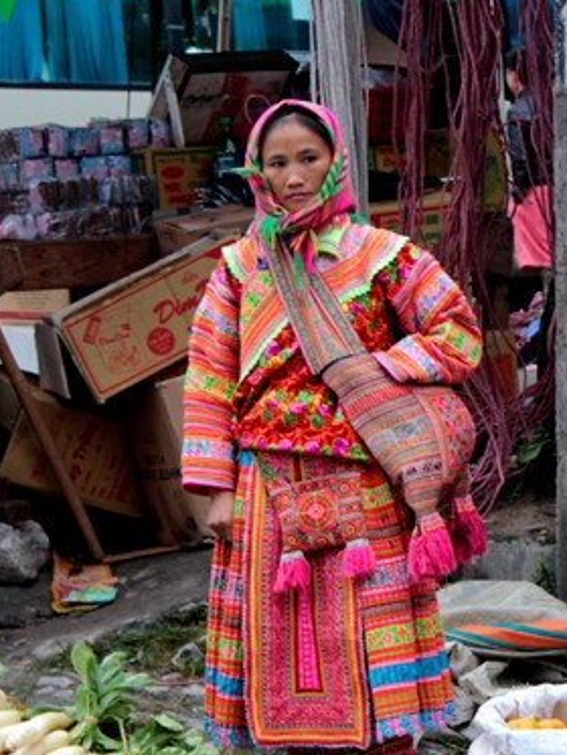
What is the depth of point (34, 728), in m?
4.059
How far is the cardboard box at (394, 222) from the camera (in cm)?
799.4
